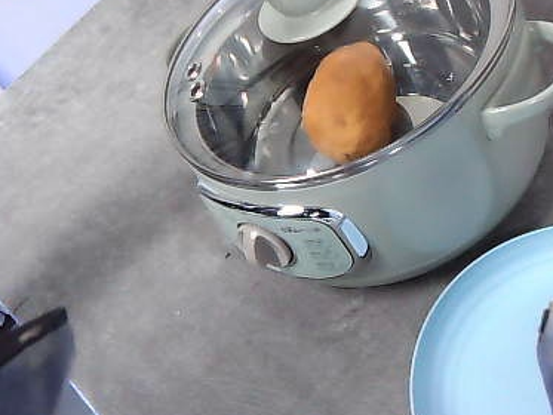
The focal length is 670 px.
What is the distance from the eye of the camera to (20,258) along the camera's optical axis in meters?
0.65

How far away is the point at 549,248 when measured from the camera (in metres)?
0.41

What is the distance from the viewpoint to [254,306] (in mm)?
505

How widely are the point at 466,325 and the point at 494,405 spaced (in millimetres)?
51

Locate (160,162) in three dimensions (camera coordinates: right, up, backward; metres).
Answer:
(-0.111, 0.044, -0.649)

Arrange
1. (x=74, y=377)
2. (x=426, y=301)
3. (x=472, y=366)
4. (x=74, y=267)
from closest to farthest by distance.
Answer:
1. (x=472, y=366)
2. (x=426, y=301)
3. (x=74, y=377)
4. (x=74, y=267)

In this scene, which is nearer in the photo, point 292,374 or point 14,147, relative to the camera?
point 292,374

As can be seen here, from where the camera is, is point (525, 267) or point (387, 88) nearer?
point (525, 267)

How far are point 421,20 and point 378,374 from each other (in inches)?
10.07

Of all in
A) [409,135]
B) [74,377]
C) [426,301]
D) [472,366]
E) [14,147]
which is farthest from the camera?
[14,147]

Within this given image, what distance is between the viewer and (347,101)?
437mm

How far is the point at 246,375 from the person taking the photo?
1.552 ft

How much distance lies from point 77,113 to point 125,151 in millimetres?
116

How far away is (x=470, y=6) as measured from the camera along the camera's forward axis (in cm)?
42.9

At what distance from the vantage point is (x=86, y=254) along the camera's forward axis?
618 millimetres

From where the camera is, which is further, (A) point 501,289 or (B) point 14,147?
(B) point 14,147

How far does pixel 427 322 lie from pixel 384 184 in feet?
0.32

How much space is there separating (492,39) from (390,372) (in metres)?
0.21

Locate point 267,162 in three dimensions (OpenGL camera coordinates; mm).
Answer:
(-7, 35, -509)

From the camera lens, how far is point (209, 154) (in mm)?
438

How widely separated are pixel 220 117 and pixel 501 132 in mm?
203

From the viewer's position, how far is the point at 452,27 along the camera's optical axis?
1.543 feet

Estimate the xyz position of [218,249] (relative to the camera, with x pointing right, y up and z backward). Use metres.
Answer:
(-0.048, -0.035, -0.554)
